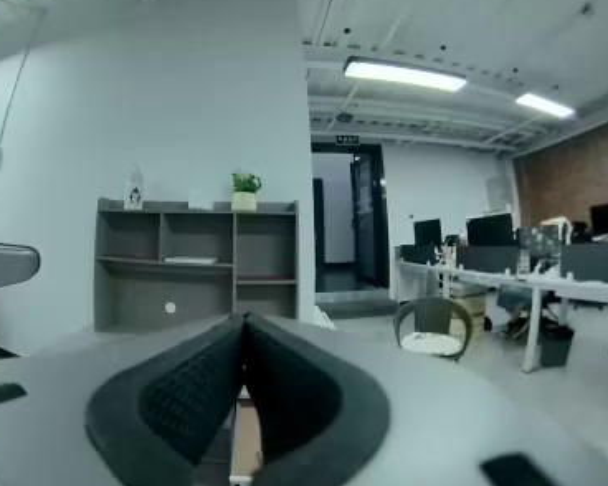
Please tell me whether point (370,119) or point (141,4) is farther from the camera. Tell me briefly. Depth comparison of point (370,119) and point (141,4): the farther is point (370,119).
what is distance between point (273,63) and point (99,258)
Tell me briefly. In the real scene, point (273,63) and point (99,258) are separated by 50.4 in, point to point.
What's the depth of point (114,17) in this frame? Tell me briefly. The camera is separated from point (114,17) by 33.9 in.
From where this photo was taken, how far away is point (289,156)? Tell me briefly. The camera is separated from point (289,156) by 43.5 in.
